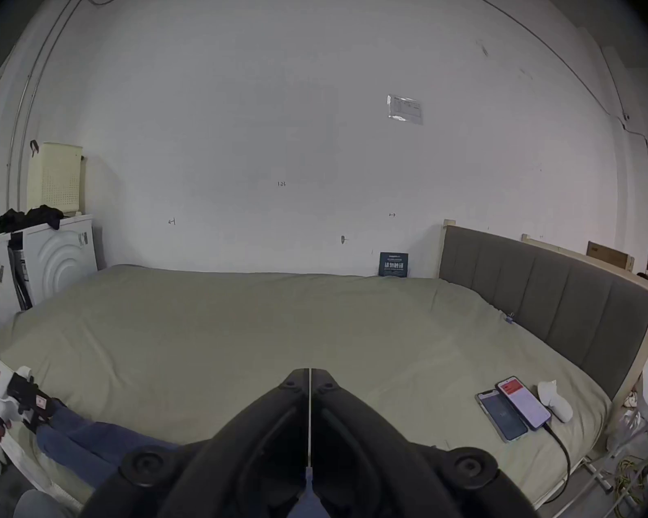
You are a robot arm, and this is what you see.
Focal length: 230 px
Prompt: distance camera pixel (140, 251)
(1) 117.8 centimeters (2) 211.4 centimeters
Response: (1)

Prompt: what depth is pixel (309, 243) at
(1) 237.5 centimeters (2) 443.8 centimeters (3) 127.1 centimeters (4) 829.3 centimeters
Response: (3)

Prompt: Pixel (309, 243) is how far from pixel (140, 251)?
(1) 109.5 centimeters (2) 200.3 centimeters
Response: (1)

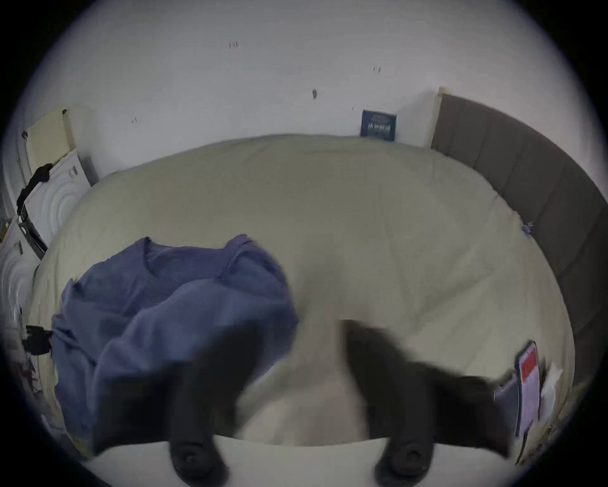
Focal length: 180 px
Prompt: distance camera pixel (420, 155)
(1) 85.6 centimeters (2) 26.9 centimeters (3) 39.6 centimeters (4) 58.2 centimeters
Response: (3)

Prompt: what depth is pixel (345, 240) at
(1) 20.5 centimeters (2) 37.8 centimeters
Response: (1)

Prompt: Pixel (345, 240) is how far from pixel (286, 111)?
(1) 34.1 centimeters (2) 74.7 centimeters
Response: (2)

